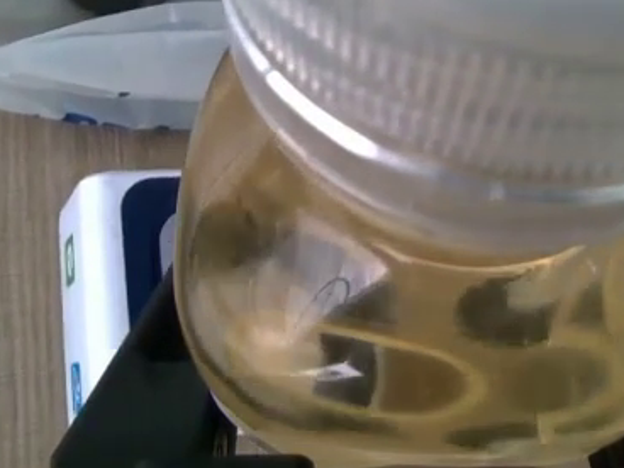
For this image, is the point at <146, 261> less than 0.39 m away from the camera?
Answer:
yes
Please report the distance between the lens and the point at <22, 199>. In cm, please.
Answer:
21.7
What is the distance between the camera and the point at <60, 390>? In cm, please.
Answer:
20.6
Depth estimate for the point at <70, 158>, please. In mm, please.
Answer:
229
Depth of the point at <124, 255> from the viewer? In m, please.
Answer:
0.175
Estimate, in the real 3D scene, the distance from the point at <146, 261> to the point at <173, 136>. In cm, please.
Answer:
9.4
